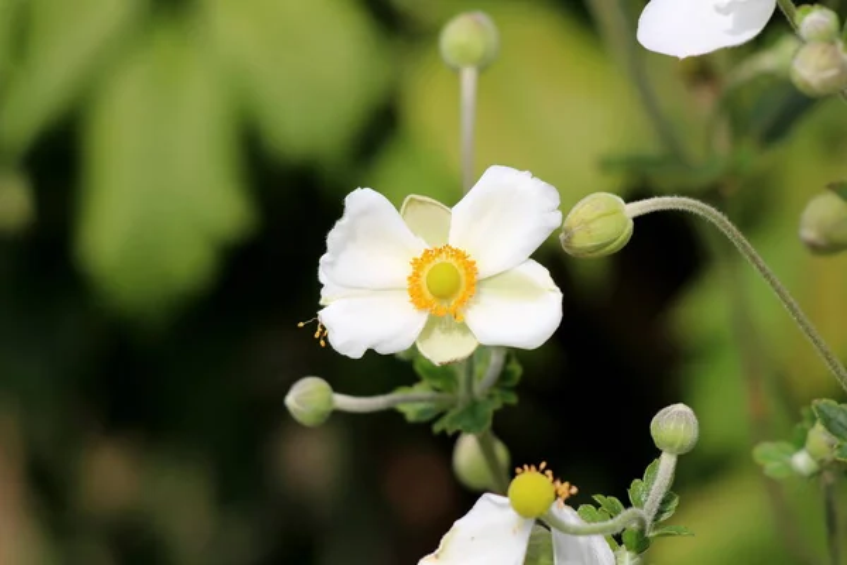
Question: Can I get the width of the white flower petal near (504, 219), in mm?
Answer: 20 millimetres

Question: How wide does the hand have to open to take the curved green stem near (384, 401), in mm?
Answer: 3 millimetres

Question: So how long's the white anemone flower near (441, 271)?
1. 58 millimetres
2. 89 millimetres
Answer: 1

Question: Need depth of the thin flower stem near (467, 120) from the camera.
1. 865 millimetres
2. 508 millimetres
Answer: 2

